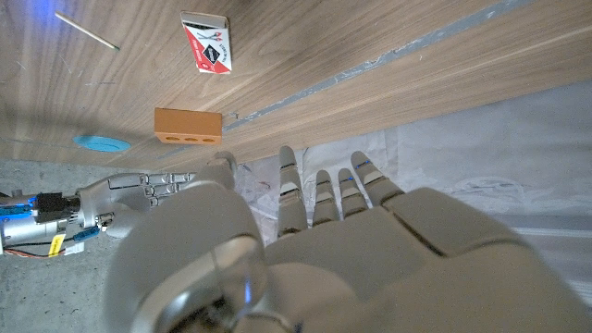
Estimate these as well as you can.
Find the depth of the orange wooden block located at (188, 126).
a. 339 millimetres
b. 200 millimetres
Answer: a. 339 millimetres
Tell me the distance from the camera to the single match located at (85, 30).
a. 83 millimetres
b. 877 millimetres
c. 182 millimetres
d. 400 millimetres
Answer: c. 182 millimetres
Give the depth of pixel (125, 74) relative to the camera.
a. 402 millimetres
b. 243 millimetres
c. 89 millimetres
d. 147 millimetres
Answer: b. 243 millimetres
Tell me: pixel (317, 43) or pixel (467, 140), which is nearer the camera?
a. pixel (467, 140)
b. pixel (317, 43)
Answer: b. pixel (317, 43)
which of pixel (359, 43) and pixel (363, 141) does the camera see from farther away
a. pixel (363, 141)
b. pixel (359, 43)
Answer: a. pixel (363, 141)
which is deeper pixel (418, 130) or pixel (101, 43)
a. pixel (418, 130)
b. pixel (101, 43)
Answer: a. pixel (418, 130)
Give an estimate of the distance between the single match located at (85, 30) and the orange wooden block located at (188, 126).
a. 77 millimetres
b. 164 millimetres
Answer: b. 164 millimetres
